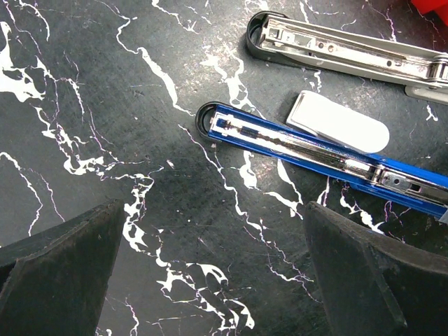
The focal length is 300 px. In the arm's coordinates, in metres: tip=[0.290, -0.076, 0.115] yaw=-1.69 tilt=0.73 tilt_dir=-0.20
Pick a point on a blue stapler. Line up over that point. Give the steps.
Blue stapler: pixel (318, 150)
Spot straight below the gripper: (205, 175)
Error right in the image ≈ 0.085 m
Error up in the image ≈ 0.020 m
Image right, in the arm's axes = (cos(yaw), sin(yaw)) = (cos(-1.69), sin(-1.69)) = (-0.119, -0.993)
Image up, in the arm's axes = (-sin(yaw), cos(yaw)) = (0.993, -0.119)
Move = error right × image right + error up × image up = 0.085 × (-0.119, -0.993) + 0.020 × (0.993, -0.119) = (0.010, -0.087) m
New position = tip + move = (0.290, -0.076) + (0.010, -0.087) = (0.300, -0.163) m
Length of the move = √(0.010² + (-0.087)²) = 0.088 m
Lined up before moving (within 0.02 m)? 0.088 ≥ 0.02, so no
